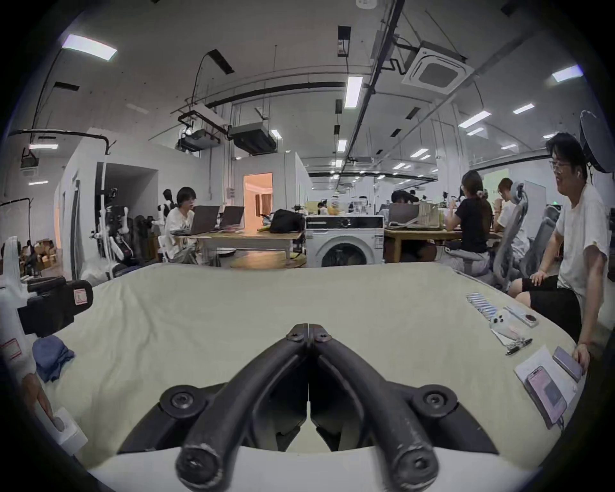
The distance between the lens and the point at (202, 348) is 33.5 cm.
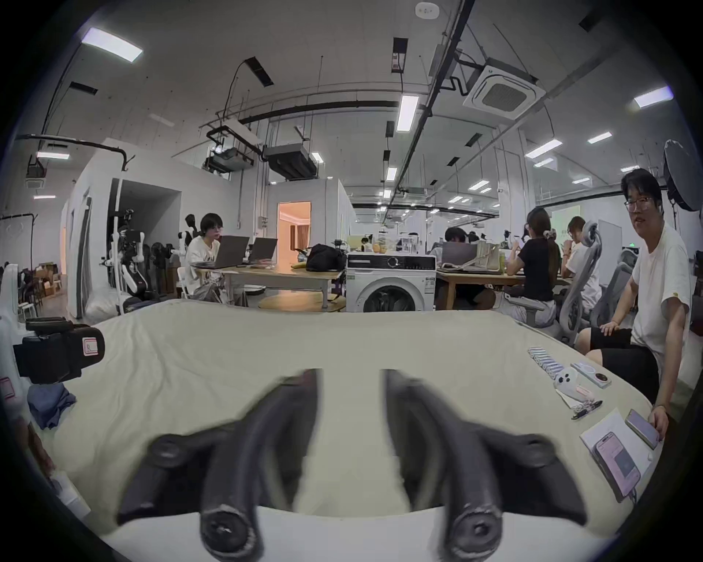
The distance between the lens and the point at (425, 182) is 764.3 cm.
